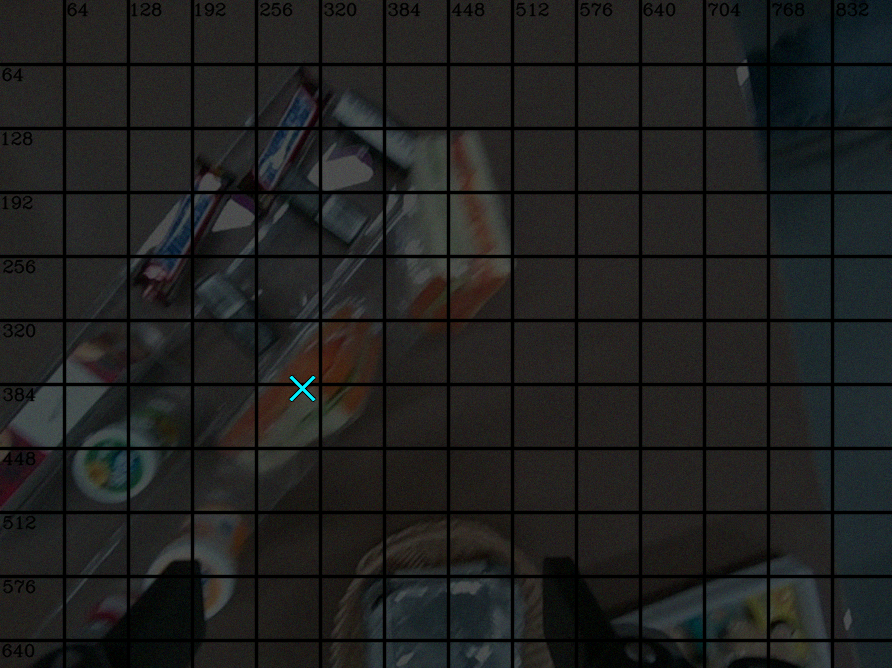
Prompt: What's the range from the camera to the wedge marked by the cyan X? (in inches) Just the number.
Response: 14.5

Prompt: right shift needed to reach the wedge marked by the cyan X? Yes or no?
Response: no

